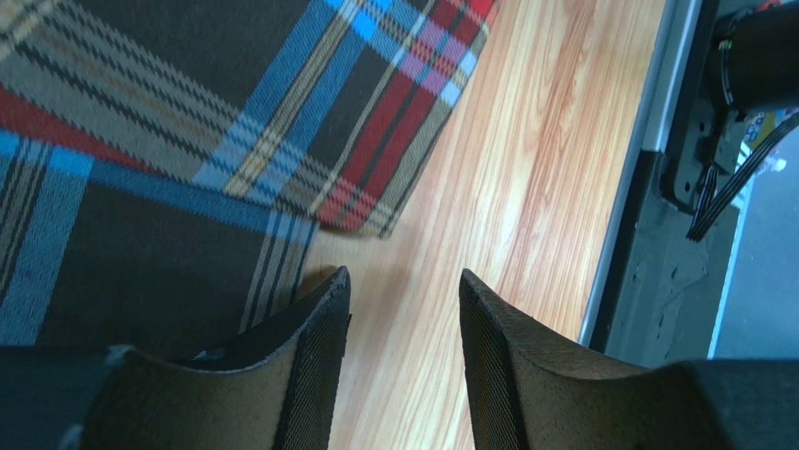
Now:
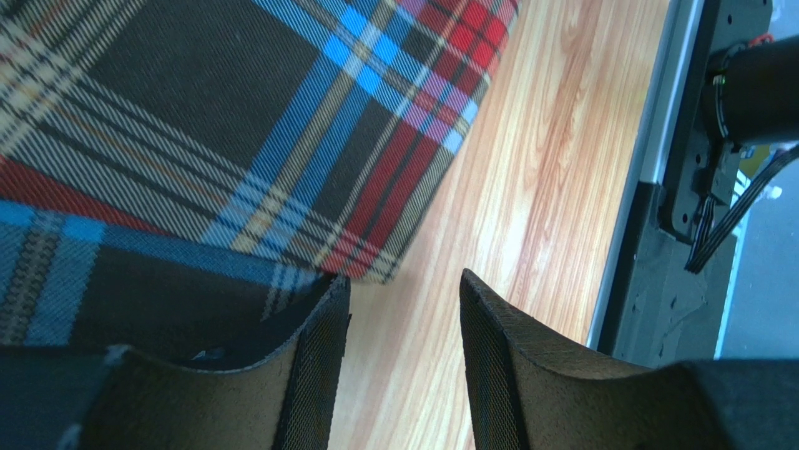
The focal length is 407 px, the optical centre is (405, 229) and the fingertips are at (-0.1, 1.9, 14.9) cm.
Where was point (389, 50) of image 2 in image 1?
out of view
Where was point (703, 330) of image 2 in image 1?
[703, 301]
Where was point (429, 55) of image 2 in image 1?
[426, 2]
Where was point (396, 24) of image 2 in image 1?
out of view
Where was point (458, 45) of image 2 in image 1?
out of view
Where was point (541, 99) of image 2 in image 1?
[542, 59]
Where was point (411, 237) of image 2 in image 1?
[409, 190]
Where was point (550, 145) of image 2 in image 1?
[551, 107]
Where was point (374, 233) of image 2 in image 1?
[371, 183]
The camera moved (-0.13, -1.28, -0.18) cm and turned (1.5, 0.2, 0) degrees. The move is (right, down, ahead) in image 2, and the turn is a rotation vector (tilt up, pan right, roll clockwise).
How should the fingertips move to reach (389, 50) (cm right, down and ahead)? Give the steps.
In image 1: out of view, so can't triangulate
Depth ~ 13.4 cm
Right of the camera = (x - centre x) * depth / focal length = (389 - 405) * 13.4 / 407 = -0.5 cm
Down from the camera = (y - centre y) * depth / focal length = (50 - 229) * 13.4 / 407 = -5.9 cm
Offset = (right, down, depth) - fingertips = (-0.5, -5.9, 13.4) - (-0.1, 1.9, 14.9) = (-0.4, -7.8, -1.5) cm
Between the fingers? no
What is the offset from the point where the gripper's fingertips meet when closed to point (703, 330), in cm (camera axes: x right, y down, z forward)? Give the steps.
In image 1: (703, 301)
Lens distortion: small
Corrected for the turn = (703, 301) rotated by (-1.5, -0.2, 0) degrees = (702, 312)
Disparity in y = 312 - 330 = -18 px
Pixels from centre = 312 - 229 = 83 px
Depth = (focal length * move down - pixels from centre * move ahead) / disparity = (407 * (-1.28) - 83 * (-0.18)) / (-18) = (-520.96 - (-14.94)) / (-18) = -506.02 / (-18) = 28.1 cm
Right of the camera ~ 20.9 cm
Down from the camera ~ 7.1 cm
Offset = (right, down, depth) - fingertips = (20.9, 7.1, 28.1) - (-0.1, 1.9, 14.9) = (21.0, 5.2, 13.2) cm
Between the fingers? no
